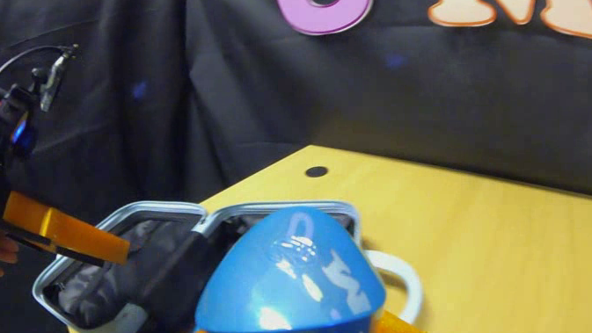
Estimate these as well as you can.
- Which one's nearer, the point at (158, 30) or the point at (366, 18)?
- The point at (366, 18).
- How much distance separates the camera from the point at (344, 26)?
- Roughly 51.6cm.
- depth of the point at (528, 68)
- Roughly 33.1cm.
- Now determine: the point at (420, 87) or the point at (141, 244), which is farther from the camera?
- The point at (420, 87).
